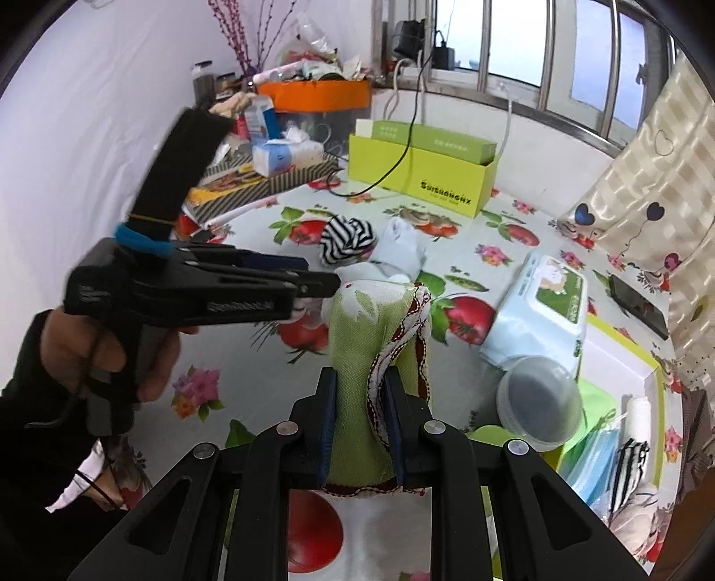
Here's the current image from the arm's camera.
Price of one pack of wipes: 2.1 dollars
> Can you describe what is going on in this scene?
A gripper holds up a piece of cloth over a table with a printed cover, while a person on the left holds another black gripper device. The table also has a pack of wipes, a phone, boxes and rolled-up items on it. A window with metal bars and a patterned curtain are in the background.
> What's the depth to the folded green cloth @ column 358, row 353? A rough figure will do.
around 13 cm
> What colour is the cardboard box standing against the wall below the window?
The box is bright yellow-green.
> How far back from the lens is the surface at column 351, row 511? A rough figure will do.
around 15 cm
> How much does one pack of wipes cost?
2.1 dollars
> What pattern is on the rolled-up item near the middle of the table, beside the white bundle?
It has black and white stripes.
